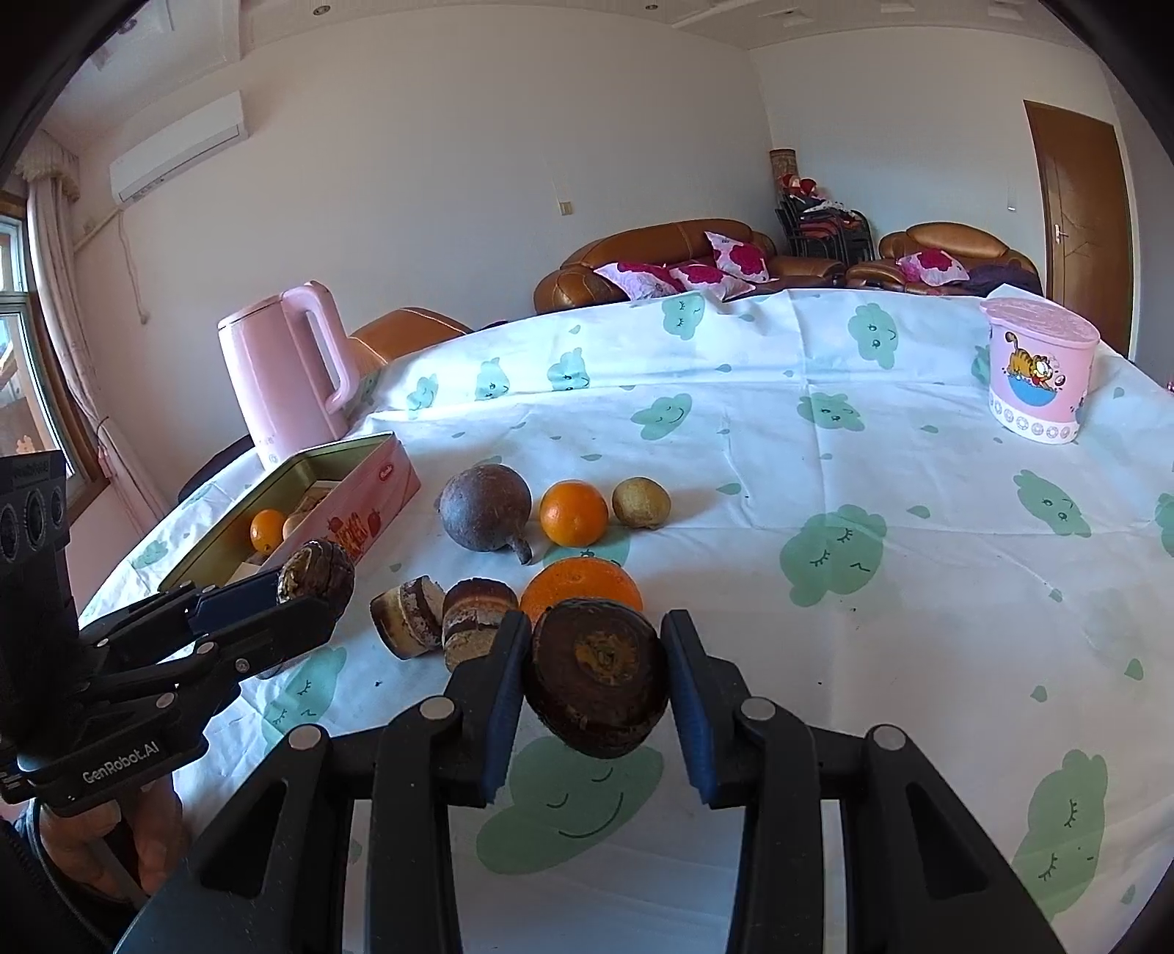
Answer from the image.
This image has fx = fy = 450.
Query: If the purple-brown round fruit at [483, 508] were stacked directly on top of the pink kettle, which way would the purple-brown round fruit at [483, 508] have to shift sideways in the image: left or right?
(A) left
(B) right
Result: (A)
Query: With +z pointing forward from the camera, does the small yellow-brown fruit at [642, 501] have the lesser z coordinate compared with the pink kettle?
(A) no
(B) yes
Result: (B)
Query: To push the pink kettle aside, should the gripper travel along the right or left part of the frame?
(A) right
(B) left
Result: (B)
